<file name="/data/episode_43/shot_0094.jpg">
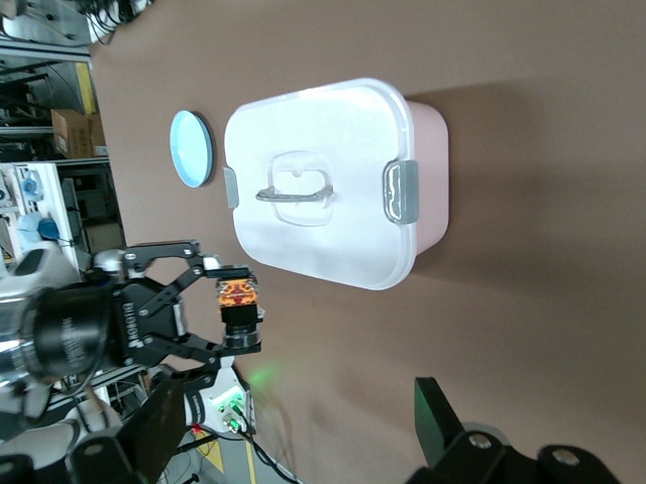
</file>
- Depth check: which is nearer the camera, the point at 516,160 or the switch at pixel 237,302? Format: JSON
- {"answer": "switch at pixel 237,302"}
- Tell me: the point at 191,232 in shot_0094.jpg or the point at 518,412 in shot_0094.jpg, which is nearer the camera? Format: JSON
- {"answer": "point at 518,412 in shot_0094.jpg"}
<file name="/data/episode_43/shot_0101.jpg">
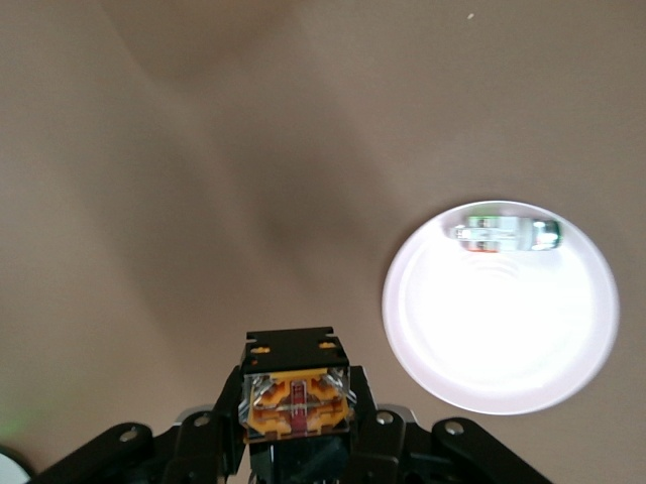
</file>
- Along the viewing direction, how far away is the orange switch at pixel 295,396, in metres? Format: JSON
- {"answer_m": 0.123}
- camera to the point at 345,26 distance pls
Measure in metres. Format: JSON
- {"answer_m": 0.357}
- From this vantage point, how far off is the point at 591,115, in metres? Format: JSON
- {"answer_m": 0.320}
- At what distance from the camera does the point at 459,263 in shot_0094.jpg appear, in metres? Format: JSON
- {"answer_m": 0.544}
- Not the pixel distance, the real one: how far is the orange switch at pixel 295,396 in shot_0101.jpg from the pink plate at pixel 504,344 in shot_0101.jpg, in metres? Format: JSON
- {"answer_m": 0.277}
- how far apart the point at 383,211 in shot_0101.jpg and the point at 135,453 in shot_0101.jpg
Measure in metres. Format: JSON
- {"answer_m": 0.291}
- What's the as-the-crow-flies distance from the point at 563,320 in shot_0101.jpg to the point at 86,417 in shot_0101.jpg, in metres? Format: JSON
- {"answer_m": 0.509}
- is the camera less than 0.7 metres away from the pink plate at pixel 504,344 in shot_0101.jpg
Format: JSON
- {"answer": true}
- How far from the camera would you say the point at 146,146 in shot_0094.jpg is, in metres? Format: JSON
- {"answer_m": 1.189}
